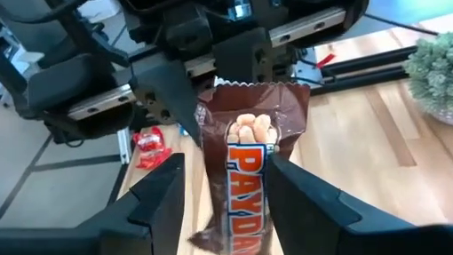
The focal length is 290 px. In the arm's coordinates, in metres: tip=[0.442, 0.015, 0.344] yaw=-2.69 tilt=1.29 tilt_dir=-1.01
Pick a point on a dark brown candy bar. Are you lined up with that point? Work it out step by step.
Dark brown candy bar: pixel (250, 115)
Where the gripper would land if lowered vertically: (237, 179)
Error right in the image ≈ 0.011 m
Error up in the image ≈ 0.016 m
Image right, in the arm's axes = (cos(yaw), sin(yaw)) = (cos(-2.69), sin(-2.69)) = (-0.900, -0.436)
Image up, in the arm's axes = (-sin(yaw), cos(yaw)) = (0.436, -0.900)
Move = error right × image right + error up × image up = 0.011 × (-0.900, -0.436) + 0.016 × (0.436, -0.900) = (-0.003, -0.019) m
New position = tip + move = (0.442, 0.015) + (-0.003, -0.019) = (0.439, -0.004) m
Distance to move = √((-0.003)² + (-0.019)²) = 0.019 m
Lined up (within 0.02 m)? 0.019 < 0.02, so yes
